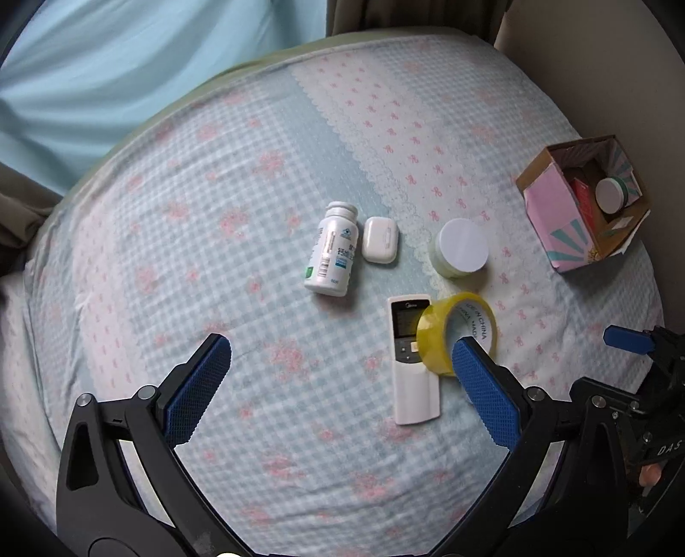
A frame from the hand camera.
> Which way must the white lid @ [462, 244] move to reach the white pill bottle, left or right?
left
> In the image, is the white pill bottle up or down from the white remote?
up
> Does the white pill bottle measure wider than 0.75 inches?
yes
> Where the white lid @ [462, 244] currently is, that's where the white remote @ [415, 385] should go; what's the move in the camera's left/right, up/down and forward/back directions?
2.4 inches right / 6.4 inches up / 0.8 inches forward
